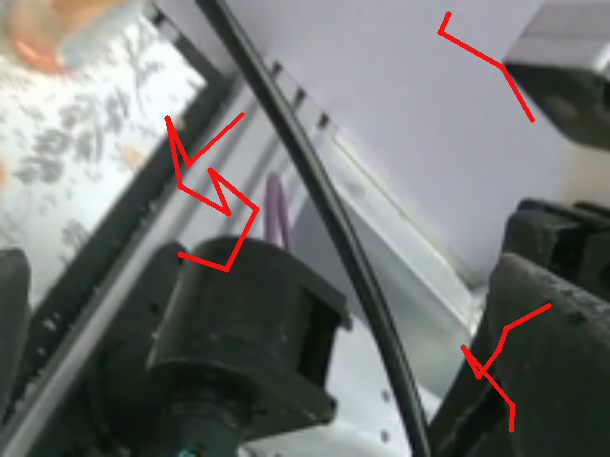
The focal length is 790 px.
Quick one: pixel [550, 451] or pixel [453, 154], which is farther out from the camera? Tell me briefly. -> As for pixel [453, 154] and pixel [550, 451], the farther away is pixel [453, 154].
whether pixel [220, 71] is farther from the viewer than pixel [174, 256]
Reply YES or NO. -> YES
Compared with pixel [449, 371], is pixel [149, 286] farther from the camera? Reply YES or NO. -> NO
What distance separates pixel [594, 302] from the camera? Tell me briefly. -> The depth of pixel [594, 302] is 12.1 centimeters.
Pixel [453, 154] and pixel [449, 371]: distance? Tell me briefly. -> A straight line from pixel [453, 154] to pixel [449, 371] would be 17.8 centimeters long.
